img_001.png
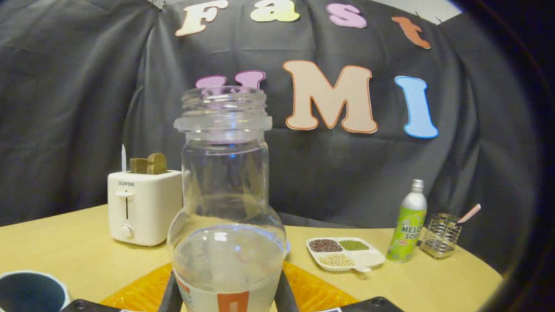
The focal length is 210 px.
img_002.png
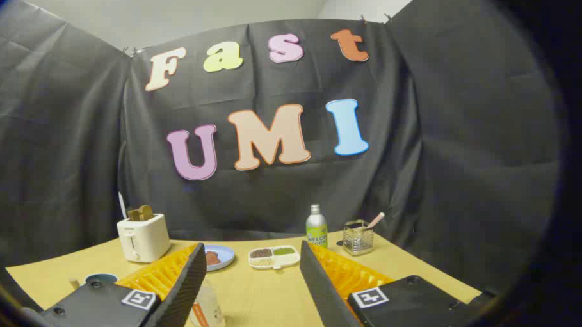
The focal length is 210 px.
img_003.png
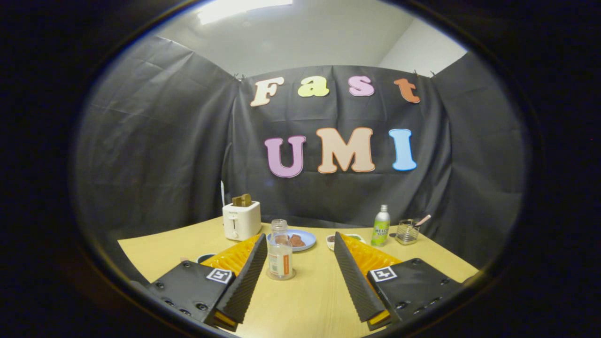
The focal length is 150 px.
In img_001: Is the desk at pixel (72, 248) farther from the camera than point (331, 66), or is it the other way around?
point (331, 66)

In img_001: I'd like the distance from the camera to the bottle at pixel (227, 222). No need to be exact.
~84 millimetres

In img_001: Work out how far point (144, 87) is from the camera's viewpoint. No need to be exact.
~860 millimetres

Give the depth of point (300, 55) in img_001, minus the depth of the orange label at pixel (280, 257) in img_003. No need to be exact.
494 millimetres

